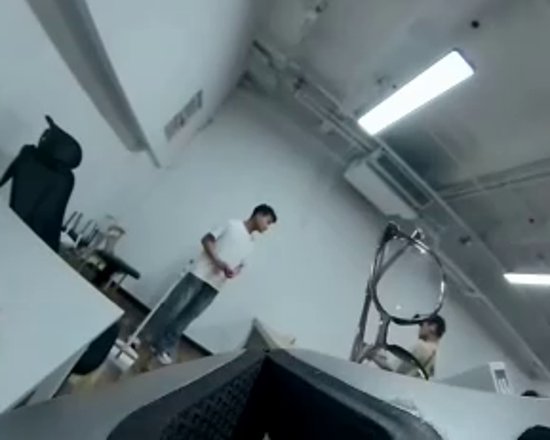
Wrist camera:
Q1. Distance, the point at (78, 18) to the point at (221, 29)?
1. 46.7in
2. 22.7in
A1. 1

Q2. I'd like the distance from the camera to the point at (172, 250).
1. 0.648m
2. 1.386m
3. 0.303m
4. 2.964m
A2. 4

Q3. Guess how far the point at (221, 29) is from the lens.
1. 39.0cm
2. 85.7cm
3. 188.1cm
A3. 3

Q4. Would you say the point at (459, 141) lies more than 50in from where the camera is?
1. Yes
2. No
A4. 1

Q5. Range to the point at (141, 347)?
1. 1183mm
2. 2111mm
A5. 2

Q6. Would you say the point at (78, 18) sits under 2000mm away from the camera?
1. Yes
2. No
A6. 1

